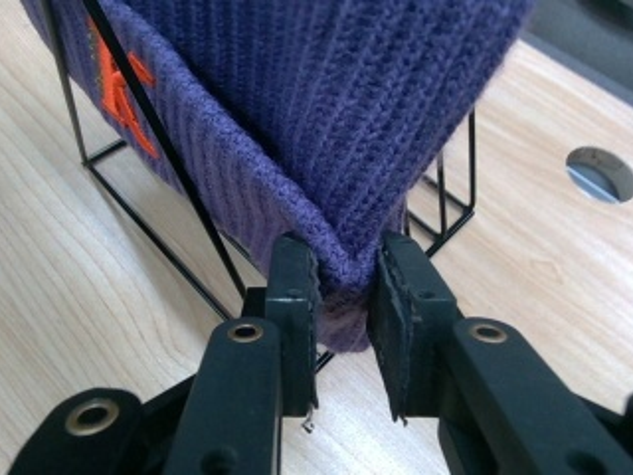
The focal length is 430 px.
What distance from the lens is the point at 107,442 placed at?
52 millimetres

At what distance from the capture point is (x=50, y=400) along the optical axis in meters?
0.199

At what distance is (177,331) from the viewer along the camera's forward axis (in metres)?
0.221

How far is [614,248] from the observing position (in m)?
0.273

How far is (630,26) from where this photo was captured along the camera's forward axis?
1.390 m

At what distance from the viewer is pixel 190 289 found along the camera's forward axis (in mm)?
233

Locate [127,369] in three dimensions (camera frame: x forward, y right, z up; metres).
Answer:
(0.209, -0.093, -0.065)

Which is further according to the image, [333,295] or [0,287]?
[0,287]

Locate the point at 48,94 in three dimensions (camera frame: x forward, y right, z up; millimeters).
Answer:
(292, -186, 100)

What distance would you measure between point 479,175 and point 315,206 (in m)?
0.238

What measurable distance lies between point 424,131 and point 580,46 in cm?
158.4

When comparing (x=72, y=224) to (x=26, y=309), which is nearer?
(x=26, y=309)

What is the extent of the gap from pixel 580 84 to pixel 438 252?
0.697 feet

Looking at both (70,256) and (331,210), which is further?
(70,256)

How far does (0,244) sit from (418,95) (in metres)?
0.256

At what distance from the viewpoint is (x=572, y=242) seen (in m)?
0.273

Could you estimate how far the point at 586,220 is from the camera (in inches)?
11.09
